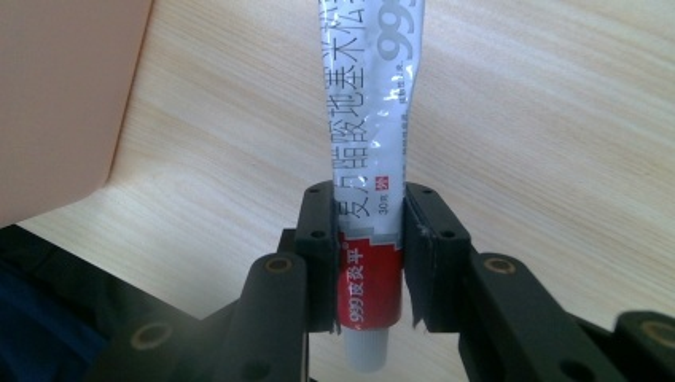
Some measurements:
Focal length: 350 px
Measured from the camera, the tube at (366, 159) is 90 millimetres away.
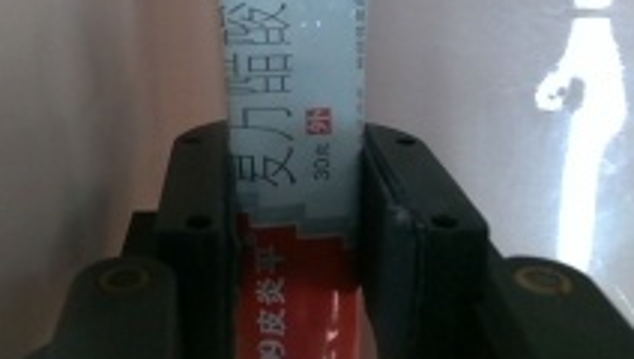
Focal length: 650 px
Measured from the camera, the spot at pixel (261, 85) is 90 millimetres away.
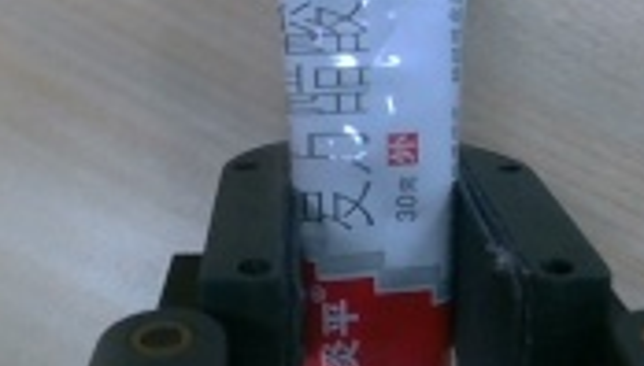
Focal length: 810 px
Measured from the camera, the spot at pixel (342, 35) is 86 millimetres away.
